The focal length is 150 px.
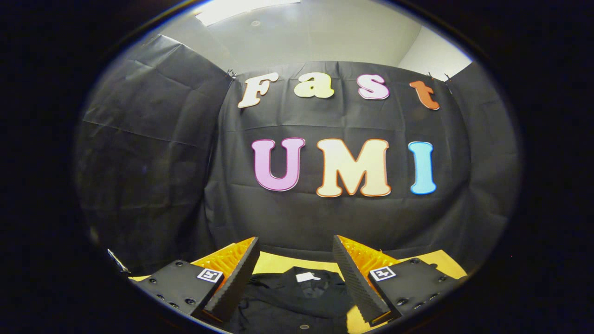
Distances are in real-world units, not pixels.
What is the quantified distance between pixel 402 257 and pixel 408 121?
84.6 cm

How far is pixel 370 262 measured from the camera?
3.31 inches

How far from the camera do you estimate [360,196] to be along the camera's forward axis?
655 mm

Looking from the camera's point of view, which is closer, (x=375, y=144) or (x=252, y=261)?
(x=252, y=261)

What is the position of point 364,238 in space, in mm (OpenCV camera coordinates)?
(351, 316, 648)

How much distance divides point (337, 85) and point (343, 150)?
46.9cm

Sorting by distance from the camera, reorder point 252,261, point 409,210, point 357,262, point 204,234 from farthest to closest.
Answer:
point 204,234 > point 409,210 > point 252,261 > point 357,262

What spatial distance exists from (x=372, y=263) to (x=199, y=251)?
1092mm

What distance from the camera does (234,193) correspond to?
0.815 m

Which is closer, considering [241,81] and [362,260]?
[362,260]

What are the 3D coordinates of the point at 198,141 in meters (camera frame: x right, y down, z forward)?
(-0.602, -0.293, 0.818)

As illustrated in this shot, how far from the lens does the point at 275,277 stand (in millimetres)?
451

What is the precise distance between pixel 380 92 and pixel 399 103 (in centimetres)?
13.2

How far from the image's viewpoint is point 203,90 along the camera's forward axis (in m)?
0.744

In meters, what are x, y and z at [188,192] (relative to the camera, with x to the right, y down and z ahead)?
(-0.626, 0.076, 0.757)

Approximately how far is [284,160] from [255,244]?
662mm

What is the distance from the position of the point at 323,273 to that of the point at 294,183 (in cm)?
48.7

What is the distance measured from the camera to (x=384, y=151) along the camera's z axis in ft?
2.048

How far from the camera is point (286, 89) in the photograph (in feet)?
2.578

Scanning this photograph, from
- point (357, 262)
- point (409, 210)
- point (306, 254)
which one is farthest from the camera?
point (306, 254)

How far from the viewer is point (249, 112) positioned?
835mm

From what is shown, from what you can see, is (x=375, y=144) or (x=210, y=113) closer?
(x=375, y=144)

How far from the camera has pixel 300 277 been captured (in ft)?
1.507
